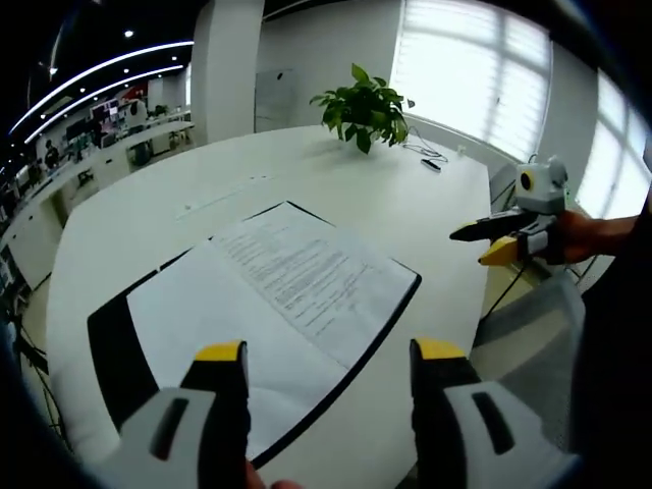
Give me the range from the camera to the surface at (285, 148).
Approx. 0.810 m
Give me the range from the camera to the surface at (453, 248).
Approx. 0.402 m
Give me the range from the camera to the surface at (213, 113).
Approx. 2.019 m
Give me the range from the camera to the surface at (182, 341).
Approx. 0.197 m
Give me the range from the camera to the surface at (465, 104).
Approx. 1.516 m
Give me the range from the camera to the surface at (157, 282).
Approx. 0.253 m
